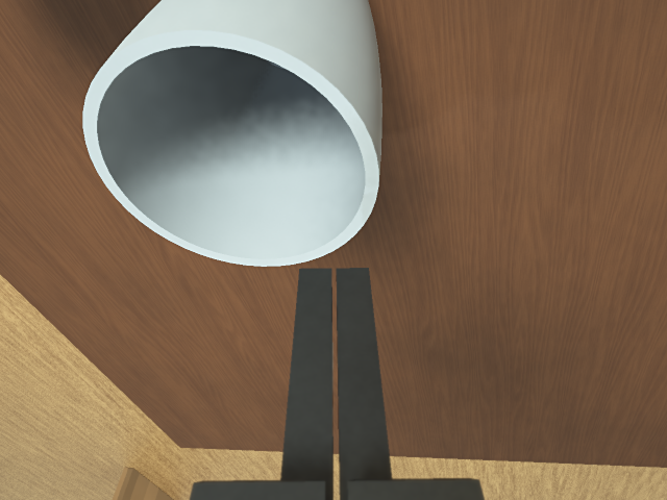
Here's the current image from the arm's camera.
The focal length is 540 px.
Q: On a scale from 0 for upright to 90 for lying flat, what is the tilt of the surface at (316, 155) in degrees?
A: Approximately 6°.
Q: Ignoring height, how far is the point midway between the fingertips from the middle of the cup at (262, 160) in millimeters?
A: Approximately 33 mm.
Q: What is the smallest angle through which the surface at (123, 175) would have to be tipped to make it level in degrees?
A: Approximately 89°.
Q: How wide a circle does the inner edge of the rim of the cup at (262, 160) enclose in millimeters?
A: Approximately 74 mm.
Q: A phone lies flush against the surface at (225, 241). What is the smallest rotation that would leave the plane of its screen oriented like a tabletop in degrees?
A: Approximately 89°.
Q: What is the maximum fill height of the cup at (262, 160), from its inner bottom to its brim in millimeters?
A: Approximately 97 mm.
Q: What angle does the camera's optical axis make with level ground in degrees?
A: Approximately 41°.
